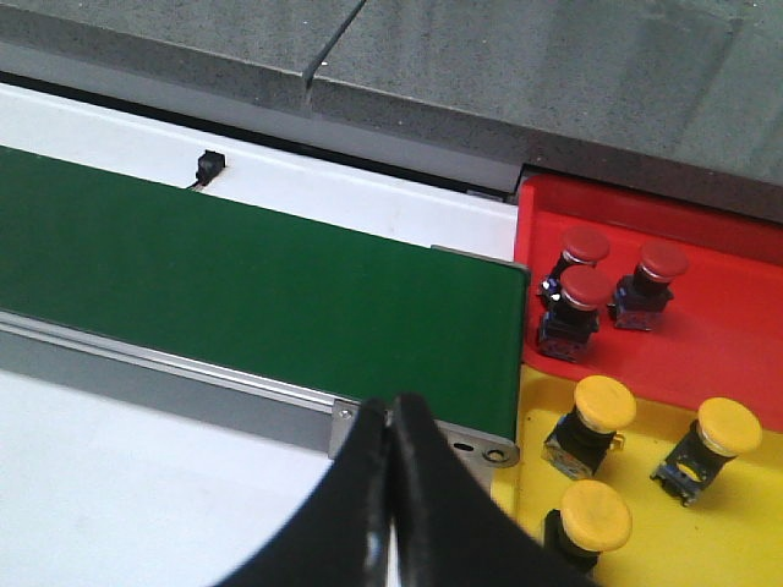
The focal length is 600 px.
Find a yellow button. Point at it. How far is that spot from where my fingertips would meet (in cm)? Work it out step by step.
Where the fingertips would meet: pixel (403, 444), depth ≈ 11.7 cm
Yellow button: pixel (593, 513), depth ≈ 32.0 cm
Ahead = object depth - fingertip depth = 32.0 - 11.7 = 20.3 cm
Right of the fingertips ≈ 10.6 cm
Down from the fingertips ≈ 9.1 cm
Straight-line distance = √(ahead² + right² + down²) = √(20.3² + 10.6² + 9.1²) = 24.6 cm
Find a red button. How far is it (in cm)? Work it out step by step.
Pixel: (585, 243)
Edge pixels: (563, 233), (607, 255)
Apparent size = √((607 - 563)² + (255 - 233)²) = 49 px
Actual size ≈ 3.7 cm
Distance = focal length × actual size / apparent size = 600 × 3.7 / 49 = 45.3 cm
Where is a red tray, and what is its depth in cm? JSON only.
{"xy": [716, 345], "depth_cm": 51.6}
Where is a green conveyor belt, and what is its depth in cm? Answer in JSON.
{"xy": [344, 312], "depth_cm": 40.7}
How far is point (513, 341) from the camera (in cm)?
40.7
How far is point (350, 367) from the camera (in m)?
0.376
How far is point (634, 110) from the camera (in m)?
0.601
